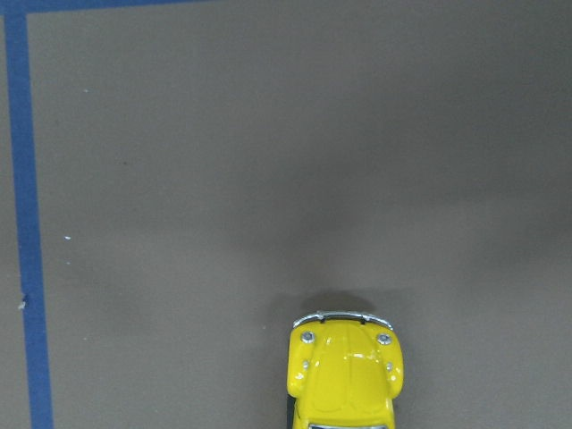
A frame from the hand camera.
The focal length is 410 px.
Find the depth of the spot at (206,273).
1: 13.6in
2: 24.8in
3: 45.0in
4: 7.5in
4
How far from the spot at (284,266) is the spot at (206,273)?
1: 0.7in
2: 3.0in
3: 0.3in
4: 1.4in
4
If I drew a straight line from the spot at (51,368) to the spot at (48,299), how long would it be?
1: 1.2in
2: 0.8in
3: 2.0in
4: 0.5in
1
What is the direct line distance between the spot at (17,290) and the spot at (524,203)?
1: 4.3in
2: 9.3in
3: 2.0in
2
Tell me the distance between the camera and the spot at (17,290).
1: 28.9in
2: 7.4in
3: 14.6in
2
